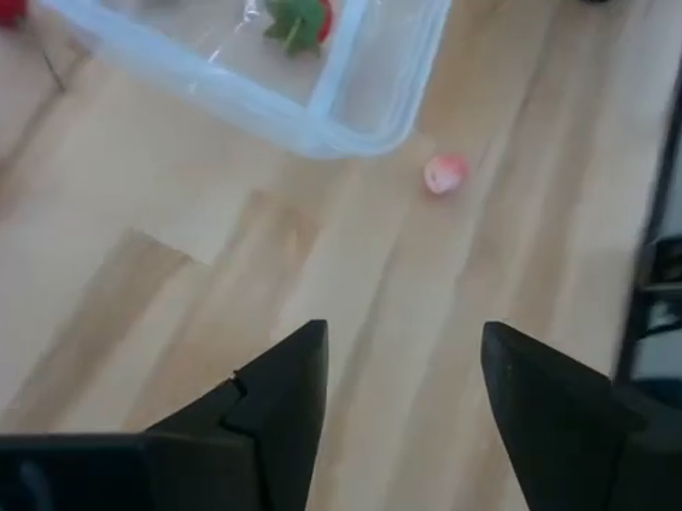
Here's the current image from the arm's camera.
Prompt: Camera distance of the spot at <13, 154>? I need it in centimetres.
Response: About 21.8 centimetres.

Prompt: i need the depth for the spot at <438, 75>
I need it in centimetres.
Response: About 30.7 centimetres.

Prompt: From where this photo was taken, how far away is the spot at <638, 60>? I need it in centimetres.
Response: About 38.6 centimetres.

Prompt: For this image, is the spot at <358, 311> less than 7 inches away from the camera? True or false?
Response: False.

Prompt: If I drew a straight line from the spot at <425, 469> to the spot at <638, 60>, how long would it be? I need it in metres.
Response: About 0.381 metres.

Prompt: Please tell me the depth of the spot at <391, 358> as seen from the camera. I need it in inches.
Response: About 10.6 inches.

